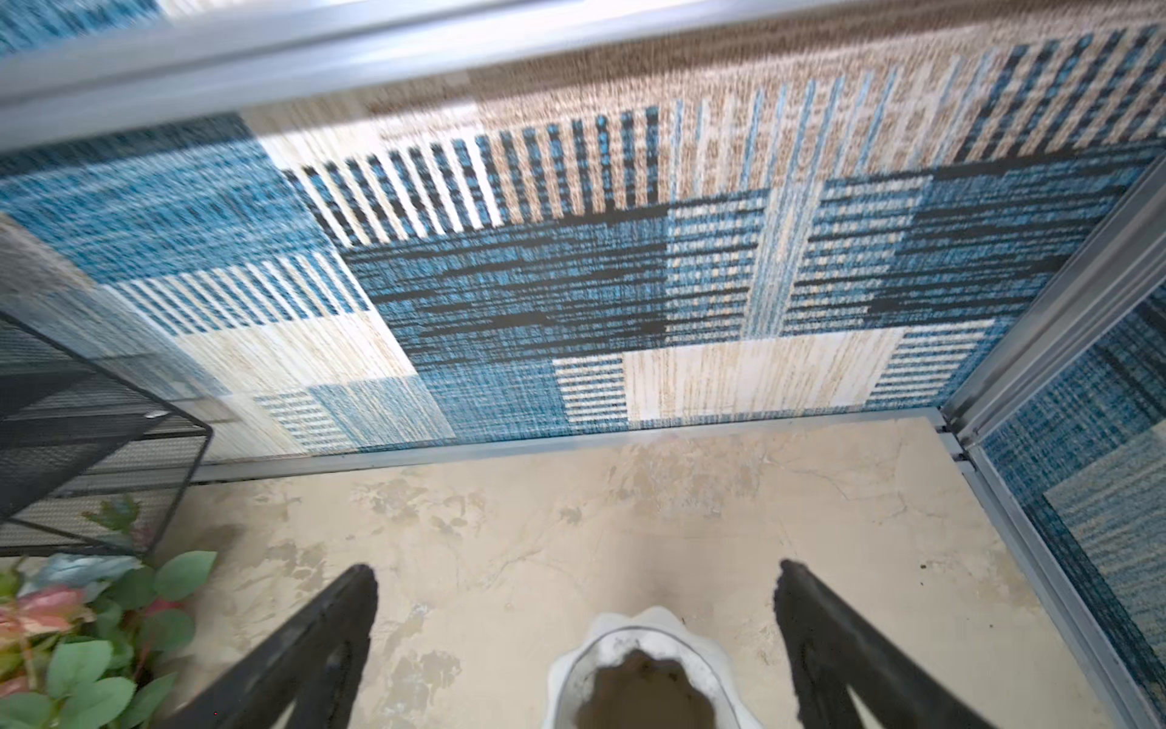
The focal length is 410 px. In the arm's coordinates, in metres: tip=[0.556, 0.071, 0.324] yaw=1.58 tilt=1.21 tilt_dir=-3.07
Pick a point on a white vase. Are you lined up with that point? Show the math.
White vase: at (637, 637)
Spot straight below the gripper: (609, 654)
Gap right in the picture ≈ 0.010 m
Gap up in the picture ≈ 0.005 m
Picture right, in the arm's axes = (cos(yaw), sin(yaw)) = (cos(1.58), sin(1.58)) = (-0.009, 1.000)
Picture up, in the arm's axes = (-sin(yaw), cos(yaw)) = (-1.000, -0.009)
Move = gap right * picture right + gap up * picture up = 0.010 * (-0.009, 1.000) + 0.005 * (-1.000, -0.009) = (-0.005, 0.010) m
Target = tip + move = (0.556, 0.071) + (-0.005, 0.010) = (0.551, 0.081) m
Length of the move = sqrt((-0.005)^2 + 0.010^2) = 0.011 m
Lined up (within 0.02 m)? 0.011 < 0.02, so yes
